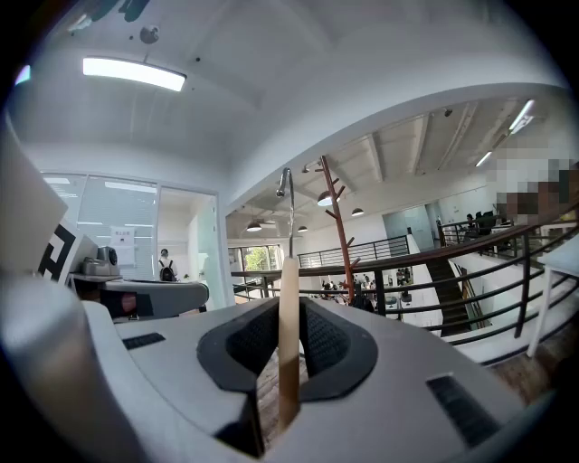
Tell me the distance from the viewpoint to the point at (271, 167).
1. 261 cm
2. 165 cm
2.
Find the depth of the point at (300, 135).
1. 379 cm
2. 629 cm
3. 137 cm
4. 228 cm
3.
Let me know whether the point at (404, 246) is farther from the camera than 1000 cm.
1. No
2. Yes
1.
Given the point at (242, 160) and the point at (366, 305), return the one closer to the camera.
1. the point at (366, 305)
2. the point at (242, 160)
1.
